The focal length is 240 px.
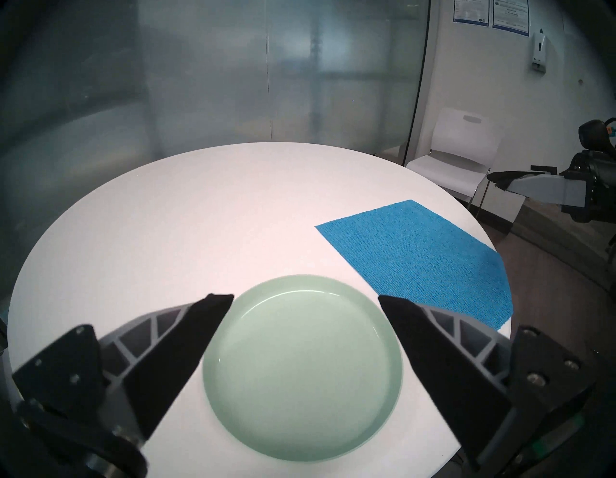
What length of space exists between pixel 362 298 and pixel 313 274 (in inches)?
3.00

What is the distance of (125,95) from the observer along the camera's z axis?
0.593 metres

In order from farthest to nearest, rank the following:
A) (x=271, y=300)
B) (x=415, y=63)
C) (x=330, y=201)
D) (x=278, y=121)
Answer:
1. (x=415, y=63)
2. (x=278, y=121)
3. (x=330, y=201)
4. (x=271, y=300)

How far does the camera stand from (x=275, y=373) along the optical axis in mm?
210

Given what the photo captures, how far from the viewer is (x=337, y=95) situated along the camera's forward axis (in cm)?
112.2

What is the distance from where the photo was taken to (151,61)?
58.9cm

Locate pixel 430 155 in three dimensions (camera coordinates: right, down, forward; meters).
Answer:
(0.942, -0.626, 1.693)

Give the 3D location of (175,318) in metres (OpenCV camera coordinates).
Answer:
(-0.044, 0.027, 0.074)

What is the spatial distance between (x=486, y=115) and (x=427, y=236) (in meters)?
1.654

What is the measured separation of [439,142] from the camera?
158.0 cm

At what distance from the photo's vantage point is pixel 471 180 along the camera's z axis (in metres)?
1.333

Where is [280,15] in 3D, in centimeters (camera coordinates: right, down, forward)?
(-9.6, -83.8, 75.1)

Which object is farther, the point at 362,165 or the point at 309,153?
the point at 309,153

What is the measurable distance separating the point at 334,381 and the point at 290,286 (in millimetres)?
122

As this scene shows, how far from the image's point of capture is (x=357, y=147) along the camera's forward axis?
1.430m

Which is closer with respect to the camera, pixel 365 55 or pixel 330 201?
pixel 330 201

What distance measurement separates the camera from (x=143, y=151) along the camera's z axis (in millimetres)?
711

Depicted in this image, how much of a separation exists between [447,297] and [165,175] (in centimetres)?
66.5

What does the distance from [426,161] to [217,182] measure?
1.533 meters

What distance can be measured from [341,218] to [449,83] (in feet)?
5.779

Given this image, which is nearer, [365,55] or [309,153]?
[309,153]

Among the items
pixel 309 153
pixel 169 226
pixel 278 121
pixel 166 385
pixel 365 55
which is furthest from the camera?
pixel 365 55

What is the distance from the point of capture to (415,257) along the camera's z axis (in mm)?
339
